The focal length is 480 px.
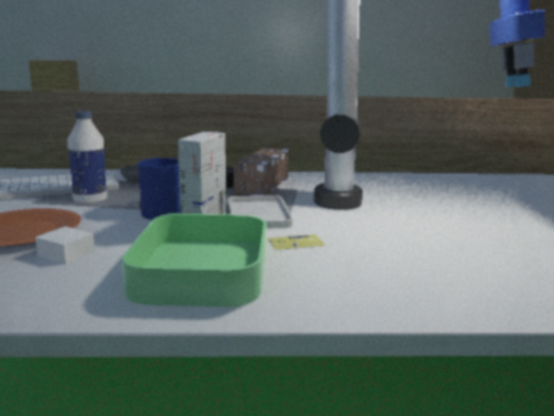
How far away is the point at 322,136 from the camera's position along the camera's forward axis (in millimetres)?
924

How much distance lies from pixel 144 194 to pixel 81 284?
0.888 feet

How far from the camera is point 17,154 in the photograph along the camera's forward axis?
1435 millimetres

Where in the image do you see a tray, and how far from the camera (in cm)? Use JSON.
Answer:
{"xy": [263, 210], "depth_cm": 93.8}

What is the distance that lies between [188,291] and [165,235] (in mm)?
206

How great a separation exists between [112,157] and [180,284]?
98.2 centimetres

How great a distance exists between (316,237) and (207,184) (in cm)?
20.4

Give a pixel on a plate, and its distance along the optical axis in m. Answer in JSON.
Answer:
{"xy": [15, 227], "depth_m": 0.821}

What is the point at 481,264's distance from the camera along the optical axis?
2.344ft

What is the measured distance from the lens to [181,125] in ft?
4.66

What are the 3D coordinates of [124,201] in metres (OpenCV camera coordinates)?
(-0.317, -0.014, 0.987)

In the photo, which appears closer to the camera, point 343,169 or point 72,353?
point 72,353

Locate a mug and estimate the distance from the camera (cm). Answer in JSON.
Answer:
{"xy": [160, 187], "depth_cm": 85.9}

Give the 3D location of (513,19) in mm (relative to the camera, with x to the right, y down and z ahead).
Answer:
(399, -320, 787)

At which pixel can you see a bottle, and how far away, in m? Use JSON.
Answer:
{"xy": [86, 161], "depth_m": 0.952}

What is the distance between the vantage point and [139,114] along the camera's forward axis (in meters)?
1.41

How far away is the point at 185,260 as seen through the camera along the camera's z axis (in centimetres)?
70.4

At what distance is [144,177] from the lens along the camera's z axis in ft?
2.82

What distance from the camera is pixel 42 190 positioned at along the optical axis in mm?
1008
